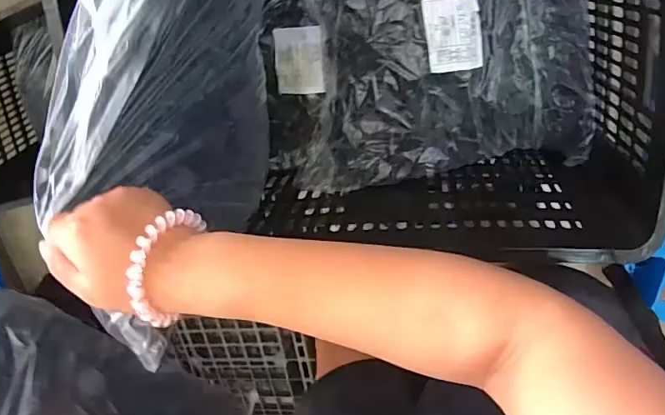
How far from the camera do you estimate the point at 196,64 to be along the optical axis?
389 mm

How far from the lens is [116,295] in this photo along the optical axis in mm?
270

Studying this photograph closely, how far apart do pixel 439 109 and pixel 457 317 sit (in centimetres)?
32.9

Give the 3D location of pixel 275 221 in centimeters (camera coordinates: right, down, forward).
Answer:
(-6.0, 1.5, 54.6)

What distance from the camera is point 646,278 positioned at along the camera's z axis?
1.13 metres

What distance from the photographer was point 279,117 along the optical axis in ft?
1.99

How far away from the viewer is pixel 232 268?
0.911 feet

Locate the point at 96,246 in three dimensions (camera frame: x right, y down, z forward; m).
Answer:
(-0.133, 0.017, 0.269)

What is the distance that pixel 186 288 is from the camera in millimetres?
276

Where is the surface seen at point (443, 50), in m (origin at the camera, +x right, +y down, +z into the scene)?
(0.109, -0.162, 0.498)

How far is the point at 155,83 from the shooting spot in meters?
0.35

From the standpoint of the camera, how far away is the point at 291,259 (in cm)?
28.0

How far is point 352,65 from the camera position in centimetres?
53.0
